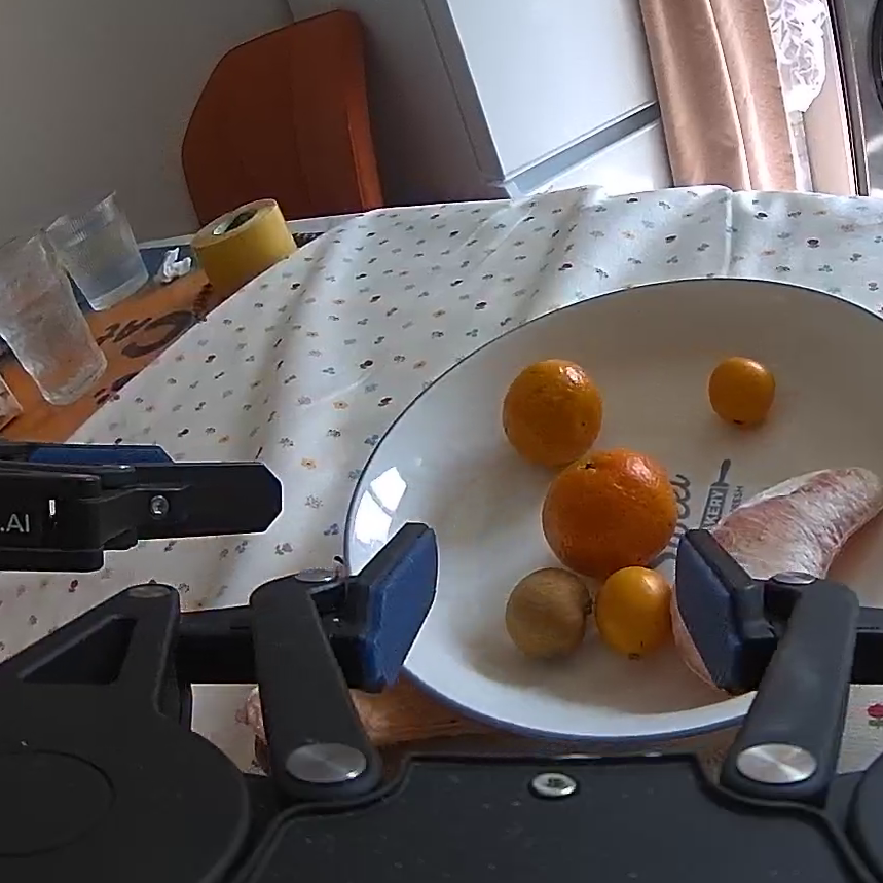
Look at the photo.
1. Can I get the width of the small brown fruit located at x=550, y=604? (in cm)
2.5 cm.
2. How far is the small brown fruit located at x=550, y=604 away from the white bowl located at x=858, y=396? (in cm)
13.2 cm.
